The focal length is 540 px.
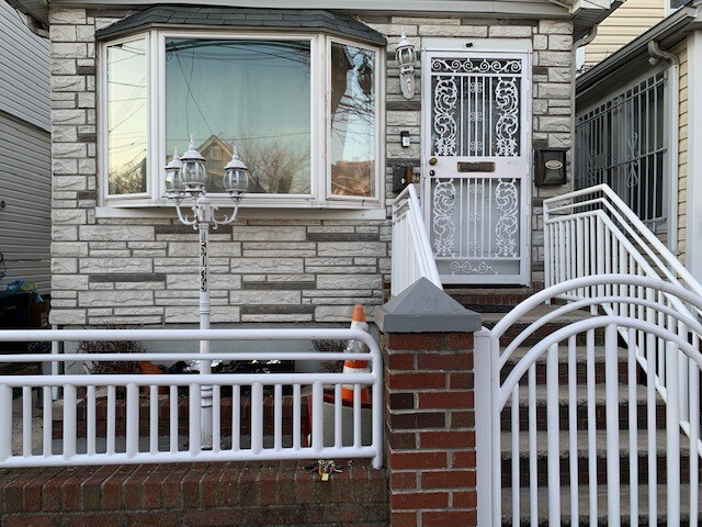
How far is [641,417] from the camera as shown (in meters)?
2.94

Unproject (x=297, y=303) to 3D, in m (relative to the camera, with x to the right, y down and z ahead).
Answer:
(-0.42, 0.32, 4.33)

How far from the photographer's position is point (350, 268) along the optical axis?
438cm

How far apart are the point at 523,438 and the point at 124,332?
78.1 inches

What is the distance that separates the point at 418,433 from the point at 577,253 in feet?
8.02

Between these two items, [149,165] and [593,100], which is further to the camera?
[593,100]

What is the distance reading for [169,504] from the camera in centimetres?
219

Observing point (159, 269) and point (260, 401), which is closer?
point (260, 401)

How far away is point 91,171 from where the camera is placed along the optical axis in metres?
4.26

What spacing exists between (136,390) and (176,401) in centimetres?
16

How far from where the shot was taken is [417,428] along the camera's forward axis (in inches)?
81.4

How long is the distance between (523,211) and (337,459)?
2.90m

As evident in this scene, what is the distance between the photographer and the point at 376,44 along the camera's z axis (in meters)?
4.35

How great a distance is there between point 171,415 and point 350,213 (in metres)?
2.47

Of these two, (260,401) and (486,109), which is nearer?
(260,401)

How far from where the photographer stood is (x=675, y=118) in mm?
4824

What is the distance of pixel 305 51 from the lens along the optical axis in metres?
4.23

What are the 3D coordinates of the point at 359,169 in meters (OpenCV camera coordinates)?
(0.07, -0.76, 4.40)

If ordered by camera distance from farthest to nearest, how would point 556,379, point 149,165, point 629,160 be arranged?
point 629,160 → point 149,165 → point 556,379

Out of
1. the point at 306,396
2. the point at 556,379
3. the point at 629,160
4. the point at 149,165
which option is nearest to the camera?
the point at 556,379

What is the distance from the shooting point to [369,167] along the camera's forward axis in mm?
4430

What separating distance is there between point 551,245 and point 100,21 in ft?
13.1

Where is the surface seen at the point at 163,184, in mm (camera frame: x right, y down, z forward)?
(-1408, -591, 4086)
